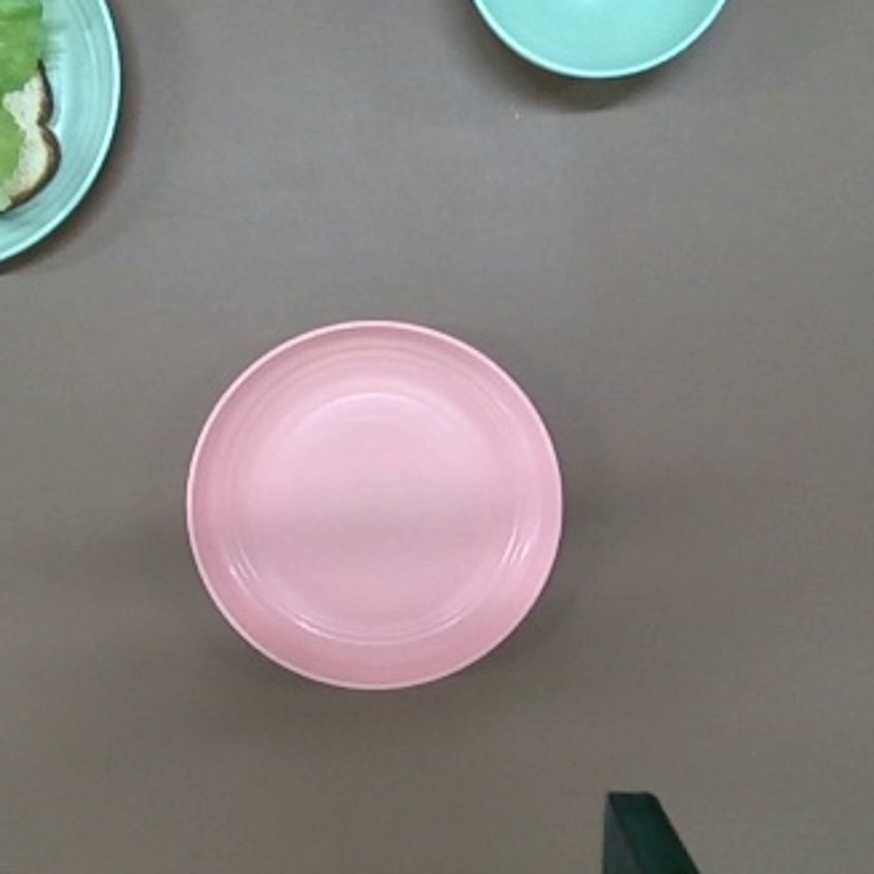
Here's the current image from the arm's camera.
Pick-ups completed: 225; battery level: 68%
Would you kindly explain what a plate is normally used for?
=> It is normally used for holding or serving food.
Find the depth of the salmon pink plate at x=375, y=503. Use centimetres.
=> 57.1 cm
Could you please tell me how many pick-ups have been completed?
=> 225 pick-ups
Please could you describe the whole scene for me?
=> A round pink dish sits empty on a plain grey-brown surface. Two turquoise dishes are partly visible along the top, and the one at the left holds bread with something green and leafy on it. A dark pointed piece, probably part of the gripper, pokes in at the bottom right.
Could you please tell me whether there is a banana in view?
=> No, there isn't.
